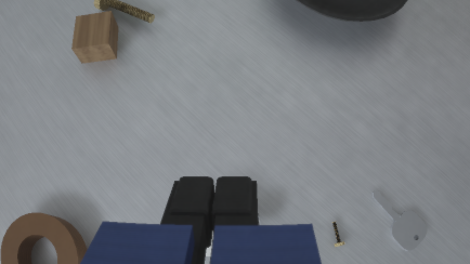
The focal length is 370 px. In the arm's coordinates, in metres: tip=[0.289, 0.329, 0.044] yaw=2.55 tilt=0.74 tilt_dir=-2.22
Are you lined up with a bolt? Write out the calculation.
Bolt: at (337, 236)
Spot straight below the gripper: (224, 224)
Gap right in the image ≈ 0.073 m
Gap up in the image ≈ -0.009 m
Image right, in the arm's axes = (cos(yaw), sin(yaw)) = (cos(2.55), sin(2.55)) = (-0.830, 0.558)
Image up, in the arm's axes = (-sin(yaw), cos(yaw)) = (-0.558, -0.830)
Move = gap right × image right + gap up × image up = 0.073 × (-0.830, 0.558) + (-0.009) × (-0.558, -0.830) = (-0.056, 0.048) m
Goal = tip + move = (0.289, 0.329) + (-0.056, 0.048) = (0.233, 0.377) m
Length of the move = √((-0.056)² + 0.048²) = 0.074 m
Lined up (within 0.02 m)? 0.074 ≥ 0.02, so no
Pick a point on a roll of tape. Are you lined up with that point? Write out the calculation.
Roll of tape: at (22, 250)
Spot straight below the gripper: (224, 224)
Gap right in the image ≈ -0.141 m
Gap up in the image ≈ -0.026 m
Image right, in the arm's axes = (cos(yaw), sin(yaw)) = (cos(2.55), sin(2.55)) = (-0.830, 0.558)
Image up, in the arm's axes = (-sin(yaw), cos(yaw)) = (-0.558, -0.830)
Move = gap right × image right + gap up × image up = -0.141 × (-0.830, 0.558) + (-0.026) × (-0.558, -0.830) = (0.132, -0.057) m
Goal = tip + move = (0.289, 0.329) + (0.132, -0.057) = (0.421, 0.272) m
Length of the move = √(0.132² + (-0.057)²) = 0.144 m
Lined up (within 0.02 m)? 0.144 ≥ 0.02, so no
